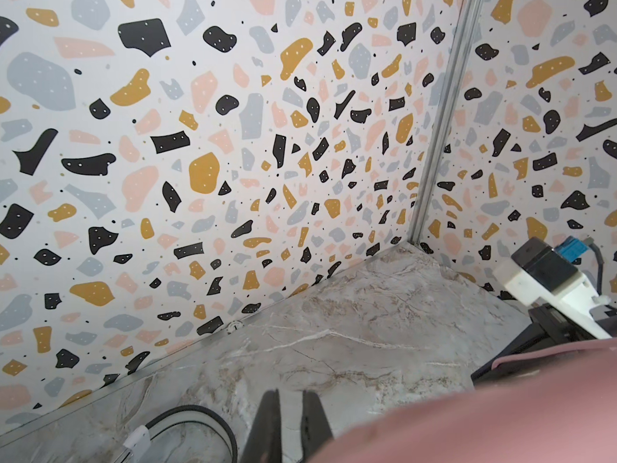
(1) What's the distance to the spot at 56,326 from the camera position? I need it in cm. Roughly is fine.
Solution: 44 centimeters
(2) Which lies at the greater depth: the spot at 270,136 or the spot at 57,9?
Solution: The spot at 270,136
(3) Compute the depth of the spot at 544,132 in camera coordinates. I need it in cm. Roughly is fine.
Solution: 65 centimeters
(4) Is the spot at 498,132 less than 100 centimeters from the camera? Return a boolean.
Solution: True
